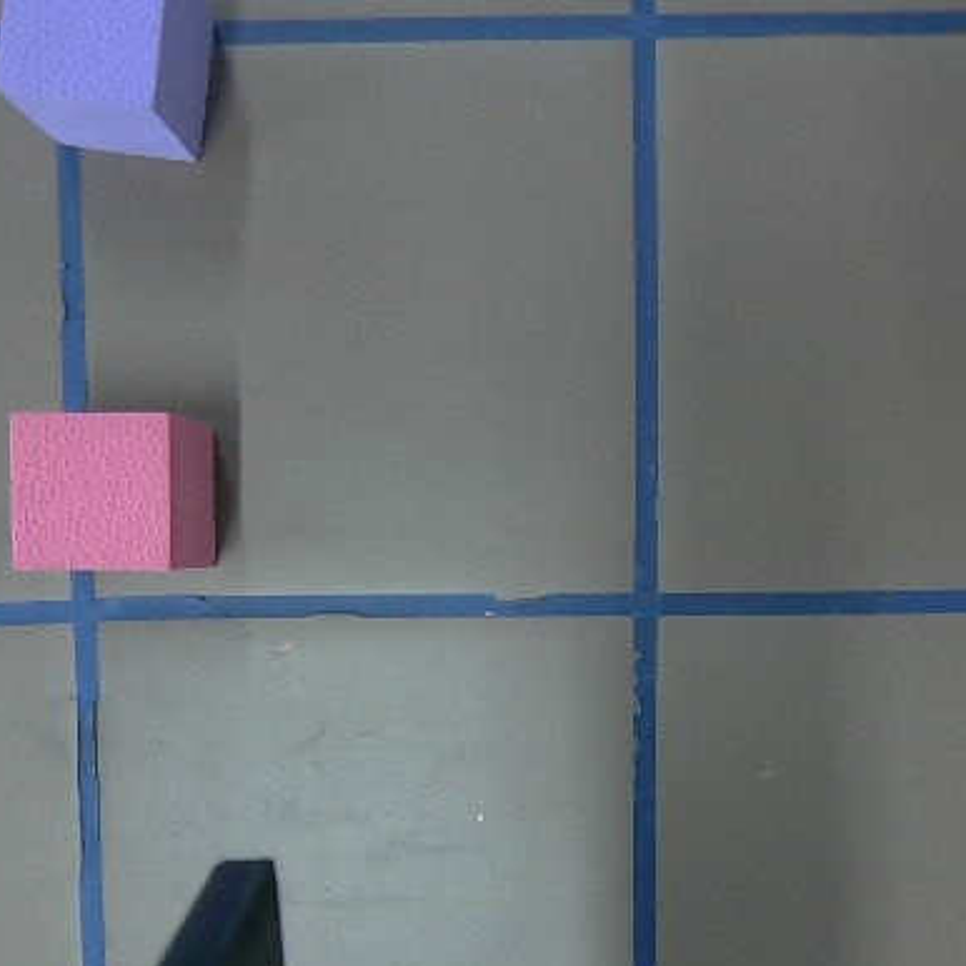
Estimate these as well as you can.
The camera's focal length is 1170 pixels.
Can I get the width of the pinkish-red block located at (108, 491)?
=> approx. 0.078 meters
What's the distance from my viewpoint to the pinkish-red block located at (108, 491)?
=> approx. 0.439 meters
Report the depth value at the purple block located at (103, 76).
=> approx. 0.423 meters
